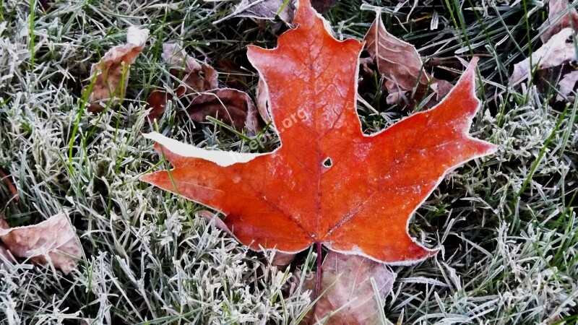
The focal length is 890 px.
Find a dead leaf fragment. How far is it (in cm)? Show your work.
Pixel: (203, 93)
Endpoints: (162, 58), (258, 125)
Size in pixels = sqrt((258 - 162)^2 + (125 - 58)^2) = 117 px
Actual size ≈ 4.3 cm
Depth = focal length * actual size / size in pixels = 890 * 4.3 / 117 = 32.7 cm
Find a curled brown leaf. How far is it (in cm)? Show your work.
Pixel: (401, 66)
Endpoints: (368, 31), (436, 102)
Size in pixels = sqrt((436 - 368)^2 + (102 - 31)^2) = 98 px
Actual size ≈ 3.6 cm
Depth = focal length * actual size / size in pixels = 890 * 3.6 / 98 = 32.7 cm
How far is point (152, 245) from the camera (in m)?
0.29
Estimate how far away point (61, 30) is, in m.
0.33
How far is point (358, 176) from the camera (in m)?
0.28
